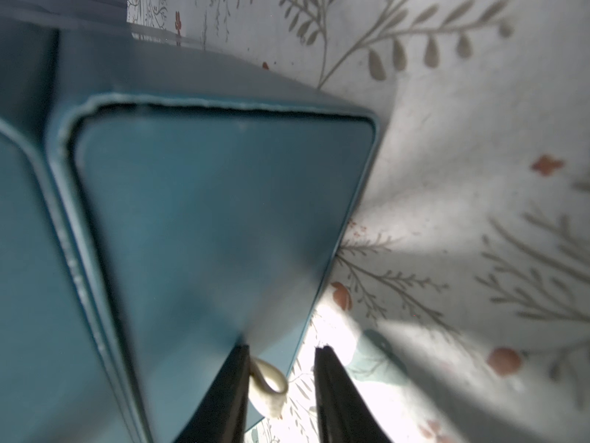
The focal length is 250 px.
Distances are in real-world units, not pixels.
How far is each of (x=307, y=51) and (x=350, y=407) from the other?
11.0 cm

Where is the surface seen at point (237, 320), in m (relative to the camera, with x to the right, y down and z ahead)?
(-0.019, 0.030, 0.081)

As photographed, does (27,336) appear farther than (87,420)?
No

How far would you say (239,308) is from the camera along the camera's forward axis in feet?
0.258

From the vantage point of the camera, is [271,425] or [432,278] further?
[271,425]

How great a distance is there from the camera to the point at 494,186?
0.059 metres

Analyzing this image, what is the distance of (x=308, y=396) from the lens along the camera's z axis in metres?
0.142

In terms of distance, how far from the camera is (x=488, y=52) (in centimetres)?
5.5

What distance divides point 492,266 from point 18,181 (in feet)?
0.297

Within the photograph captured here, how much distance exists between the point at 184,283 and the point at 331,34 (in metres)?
0.088

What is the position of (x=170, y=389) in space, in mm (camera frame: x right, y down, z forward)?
(-40, 51, 79)

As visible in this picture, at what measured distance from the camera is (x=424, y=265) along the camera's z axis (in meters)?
0.075

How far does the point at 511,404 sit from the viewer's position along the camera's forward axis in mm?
65

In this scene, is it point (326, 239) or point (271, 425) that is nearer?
point (326, 239)

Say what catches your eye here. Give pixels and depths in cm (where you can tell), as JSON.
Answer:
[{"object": "lowest teal drawer", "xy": [216, 214], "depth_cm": 5.3}, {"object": "white handle", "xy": [268, 383]}]

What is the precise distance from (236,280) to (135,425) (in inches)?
2.25

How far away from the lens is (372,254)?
89 millimetres

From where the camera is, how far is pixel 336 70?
86 mm
